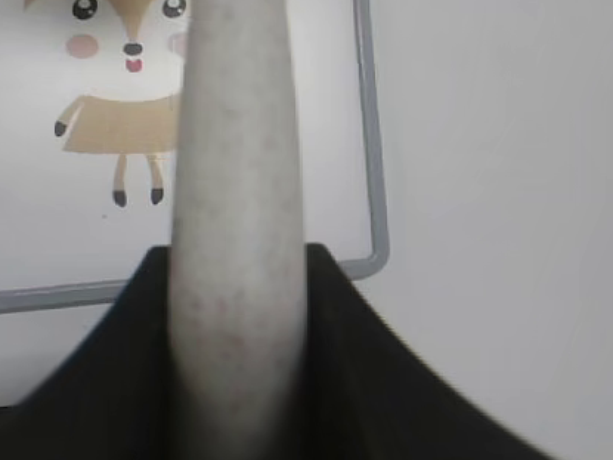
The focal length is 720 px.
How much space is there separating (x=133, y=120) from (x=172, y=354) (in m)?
0.225

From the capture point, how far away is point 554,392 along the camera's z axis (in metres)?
0.351

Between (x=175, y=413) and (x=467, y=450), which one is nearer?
(x=467, y=450)

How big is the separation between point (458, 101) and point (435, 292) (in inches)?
3.48

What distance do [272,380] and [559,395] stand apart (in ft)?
0.960

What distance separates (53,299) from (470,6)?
230 mm

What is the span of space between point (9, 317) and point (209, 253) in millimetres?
238

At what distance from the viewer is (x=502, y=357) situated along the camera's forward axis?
1.134 feet

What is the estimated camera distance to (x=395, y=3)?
0.334m

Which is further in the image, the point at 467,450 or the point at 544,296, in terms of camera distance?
the point at 544,296

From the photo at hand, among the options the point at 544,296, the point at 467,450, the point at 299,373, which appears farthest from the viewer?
the point at 544,296

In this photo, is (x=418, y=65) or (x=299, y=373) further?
(x=418, y=65)

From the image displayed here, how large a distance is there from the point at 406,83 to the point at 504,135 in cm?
5.2

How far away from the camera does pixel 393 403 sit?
0.078 meters

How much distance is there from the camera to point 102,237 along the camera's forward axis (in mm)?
299

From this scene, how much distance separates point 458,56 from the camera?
0.341 m

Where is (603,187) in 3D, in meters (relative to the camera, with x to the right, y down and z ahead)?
(0.139, -0.021, 0.357)

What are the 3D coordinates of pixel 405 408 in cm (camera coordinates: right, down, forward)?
(1.0, 1.8, 7.7)

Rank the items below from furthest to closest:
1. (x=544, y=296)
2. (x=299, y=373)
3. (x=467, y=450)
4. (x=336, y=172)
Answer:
1. (x=544, y=296)
2. (x=336, y=172)
3. (x=299, y=373)
4. (x=467, y=450)

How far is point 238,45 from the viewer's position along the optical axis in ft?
0.301

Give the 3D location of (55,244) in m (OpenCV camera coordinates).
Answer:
(-0.104, 0.006, 0.295)

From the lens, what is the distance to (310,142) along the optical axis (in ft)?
1.049

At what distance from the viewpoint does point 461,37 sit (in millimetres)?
341
